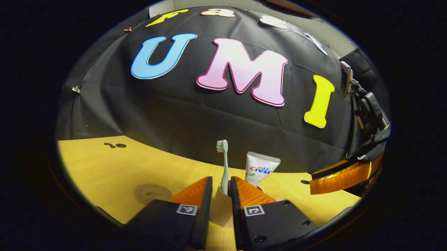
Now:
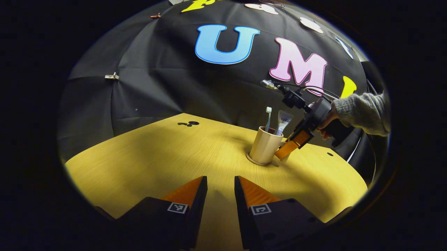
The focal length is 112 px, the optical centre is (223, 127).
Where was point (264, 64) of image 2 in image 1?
[193, 71]
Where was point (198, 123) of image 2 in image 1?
[125, 146]
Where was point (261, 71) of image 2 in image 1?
[188, 81]
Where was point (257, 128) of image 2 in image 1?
[193, 157]
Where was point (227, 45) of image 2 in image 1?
[159, 57]
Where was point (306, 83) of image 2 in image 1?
[254, 90]
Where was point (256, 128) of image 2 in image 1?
[193, 157]
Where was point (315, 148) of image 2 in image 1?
[281, 178]
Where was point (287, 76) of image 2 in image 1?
[223, 83]
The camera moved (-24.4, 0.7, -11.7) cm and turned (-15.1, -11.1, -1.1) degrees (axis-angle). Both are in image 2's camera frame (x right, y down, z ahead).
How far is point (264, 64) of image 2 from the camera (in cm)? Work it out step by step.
In image 1: (193, 71)
Lens distortion: too large to triangulate
Depth ≈ 43.1 cm
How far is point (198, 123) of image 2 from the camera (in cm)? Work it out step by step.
In image 1: (125, 146)
Lens distortion: too large to triangulate
Depth ≈ 54.9 cm
